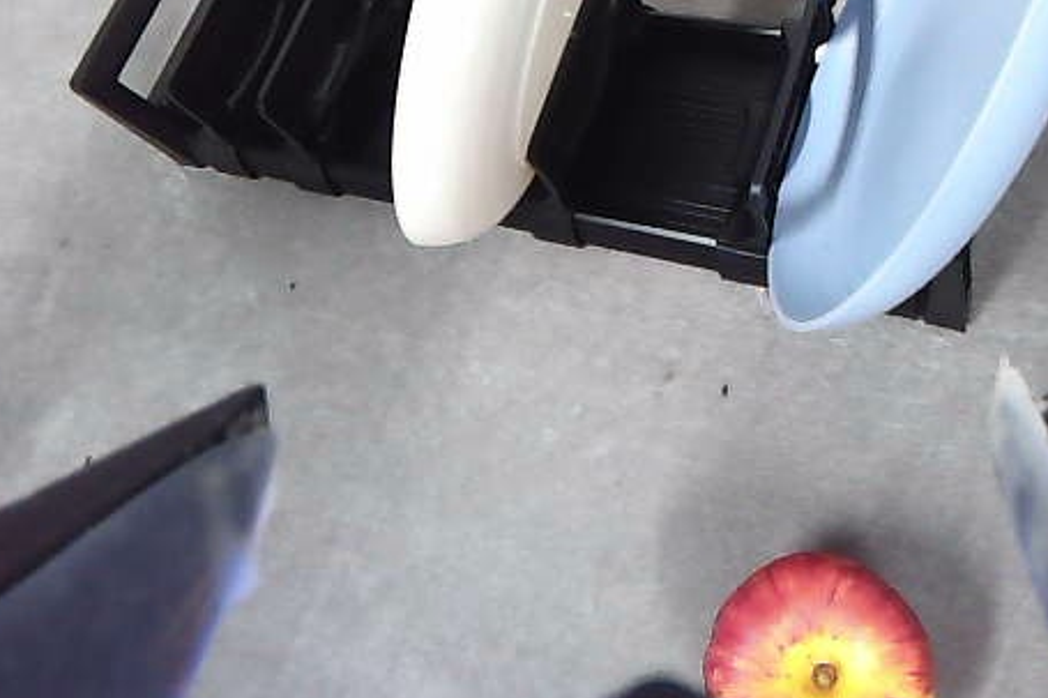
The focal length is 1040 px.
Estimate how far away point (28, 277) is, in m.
0.534
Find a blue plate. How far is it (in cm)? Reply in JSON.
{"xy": [952, 51], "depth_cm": 35.6}
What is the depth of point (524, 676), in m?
0.387
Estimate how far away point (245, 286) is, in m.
0.494
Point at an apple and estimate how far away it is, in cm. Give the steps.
Pixel: (818, 662)
Opposite edges: (705, 662), (931, 662)
Size in the image = 931 - 705 = 226 px
Physical size ≈ 6.6 cm
Distance = focal length · physical size / size in the image = 1040 · 6.6 / 226 = 30.4 cm
